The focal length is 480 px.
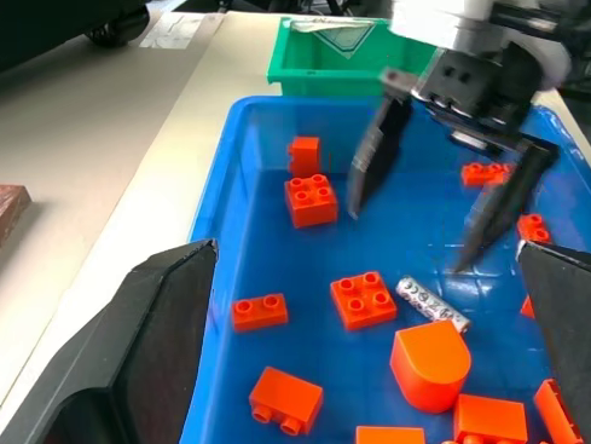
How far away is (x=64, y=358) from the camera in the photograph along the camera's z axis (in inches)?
2.52

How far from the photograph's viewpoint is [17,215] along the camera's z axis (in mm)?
340

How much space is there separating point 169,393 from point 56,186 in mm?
339

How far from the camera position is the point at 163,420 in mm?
71

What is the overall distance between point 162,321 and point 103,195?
31.5 cm

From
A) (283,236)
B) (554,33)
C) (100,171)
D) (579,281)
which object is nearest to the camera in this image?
(579,281)

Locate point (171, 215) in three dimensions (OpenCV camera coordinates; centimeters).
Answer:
(-8.6, -0.4, 33.8)

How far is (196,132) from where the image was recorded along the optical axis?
41.9 cm

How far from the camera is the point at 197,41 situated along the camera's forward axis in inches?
22.81

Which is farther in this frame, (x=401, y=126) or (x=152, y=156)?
(x=152, y=156)

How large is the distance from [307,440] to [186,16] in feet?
1.935

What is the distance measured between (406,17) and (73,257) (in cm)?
24.7

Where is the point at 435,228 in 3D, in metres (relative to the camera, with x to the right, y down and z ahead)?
(0.095, 0.004, 0.315)

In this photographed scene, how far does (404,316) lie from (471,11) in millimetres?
157

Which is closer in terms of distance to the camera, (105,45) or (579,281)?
(579,281)

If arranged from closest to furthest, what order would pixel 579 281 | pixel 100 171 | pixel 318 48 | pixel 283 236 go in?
pixel 579 281 < pixel 283 236 < pixel 100 171 < pixel 318 48

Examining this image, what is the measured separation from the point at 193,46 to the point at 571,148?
0.436 meters

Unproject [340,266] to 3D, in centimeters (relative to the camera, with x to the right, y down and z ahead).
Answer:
(2.8, 2.8, 29.2)

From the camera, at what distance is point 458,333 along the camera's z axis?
221 millimetres

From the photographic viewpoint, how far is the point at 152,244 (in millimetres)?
317

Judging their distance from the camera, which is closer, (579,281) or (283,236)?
(579,281)

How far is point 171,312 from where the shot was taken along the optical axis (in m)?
0.075

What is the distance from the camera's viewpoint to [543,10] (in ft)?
0.625
